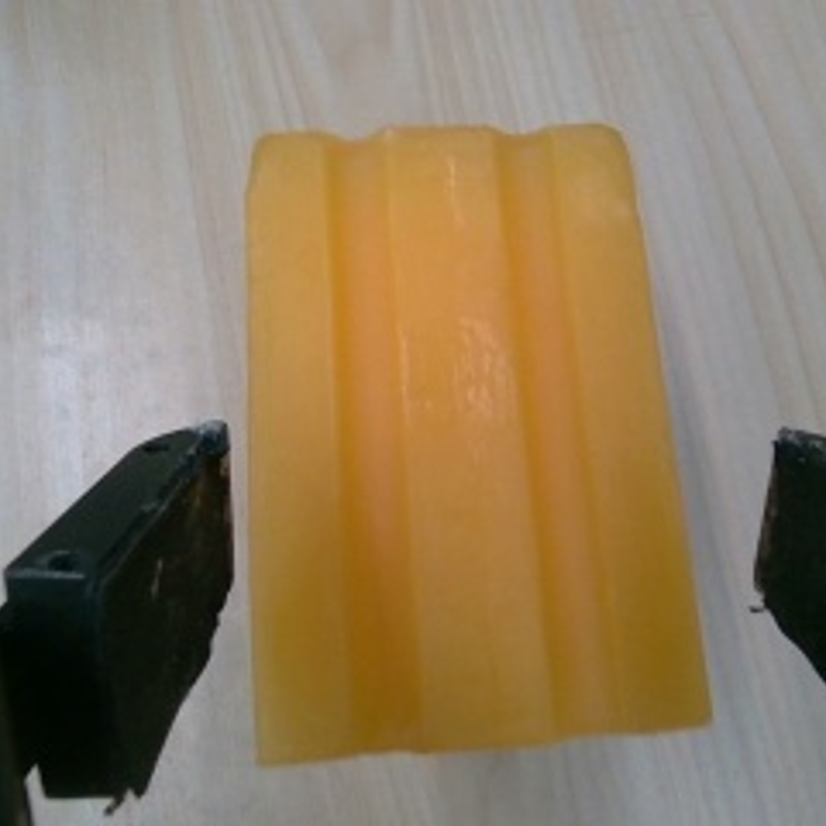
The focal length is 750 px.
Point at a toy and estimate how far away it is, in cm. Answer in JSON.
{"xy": [469, 428], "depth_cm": 12.3}
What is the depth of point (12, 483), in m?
0.205
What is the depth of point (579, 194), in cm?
13.4
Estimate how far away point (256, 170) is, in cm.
13.6
